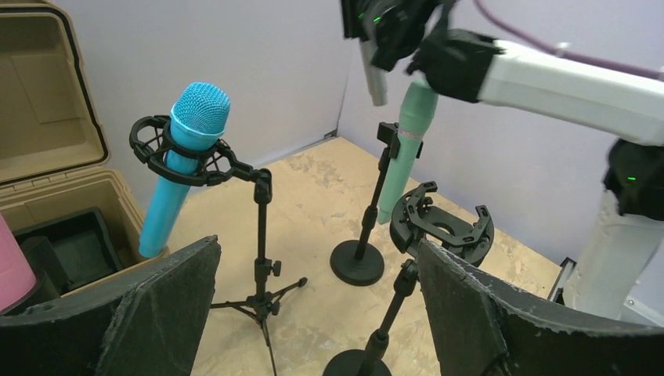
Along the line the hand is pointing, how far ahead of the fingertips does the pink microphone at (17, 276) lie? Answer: Approx. 10 mm
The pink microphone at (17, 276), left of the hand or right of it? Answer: Left
